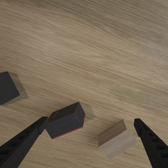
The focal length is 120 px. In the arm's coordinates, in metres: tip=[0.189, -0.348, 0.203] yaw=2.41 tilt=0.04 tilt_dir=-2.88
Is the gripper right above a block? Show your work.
Block: pixel (116, 139)
Spot straight below the gripper: (95, 82)
Error right in the image ≈ 0.056 m
Error up in the image ≈ -0.135 m
Image right, in the arm's axes = (cos(yaw), sin(yaw)) = (cos(2.41), sin(2.41)) = (-0.744, 0.668)
Image up, in the arm's axes = (-sin(yaw), cos(yaw)) = (-0.668, -0.744)
Move = error right × image right + error up × image up = 0.056 × (-0.744, 0.668) + (-0.135) × (-0.668, -0.744) = (0.049, 0.138) m
New position = tip + move = (0.189, -0.348) + (0.049, 0.138) = (0.238, -0.210) m
Length of the move = √(0.049² + 0.138²) = 0.146 m
Lined up (within 0.02 m)? 0.146 ≥ 0.02, so no
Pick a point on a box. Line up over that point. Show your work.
Box: pixel (65, 120)
Spot straight below the gripper: (95, 82)
Error right in the image ≈ -0.065 m
Error up in the image ≈ -0.074 m
Image right, in the arm's axes = (cos(yaw), sin(yaw)) = (cos(2.41), sin(2.41)) = (-0.744, 0.668)
Image up, in the arm's axes = (-sin(yaw), cos(yaw)) = (-0.668, -0.744)
Move = error right × image right + error up × image up = -0.065 × (-0.744, 0.668) + (-0.074) × (-0.668, -0.744) = (0.098, 0.012) m
New position = tip + move = (0.189, -0.348) + (0.098, 0.012) = (0.287, -0.336) m
Length of the move = √(0.098² + 0.012²) = 0.099 m
Lined up before the move (within 0.02 m)? 0.099 ≥ 0.02, so no
